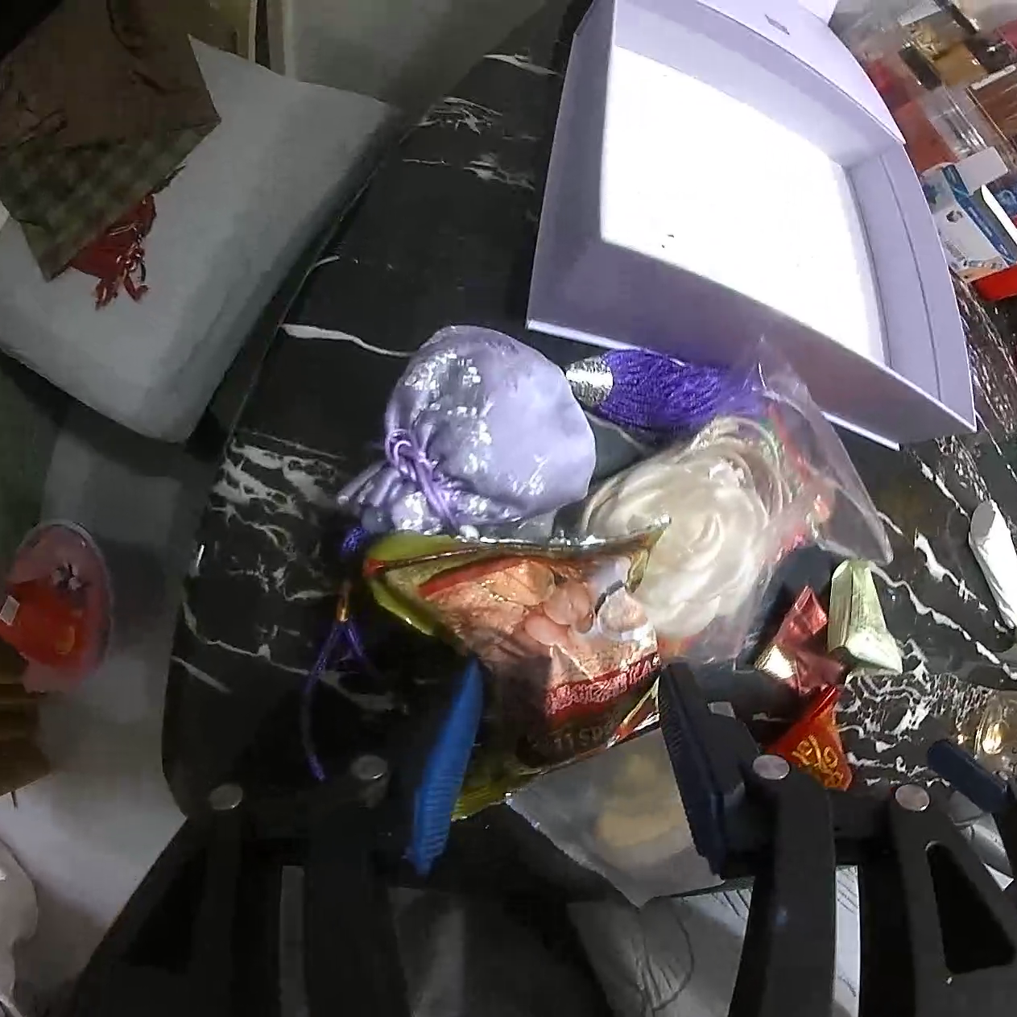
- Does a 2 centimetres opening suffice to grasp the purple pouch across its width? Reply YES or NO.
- NO
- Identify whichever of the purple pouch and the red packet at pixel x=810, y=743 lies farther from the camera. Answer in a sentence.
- Given the purple pouch and the red packet at pixel x=810, y=743, the farther one from the lens is the red packet.
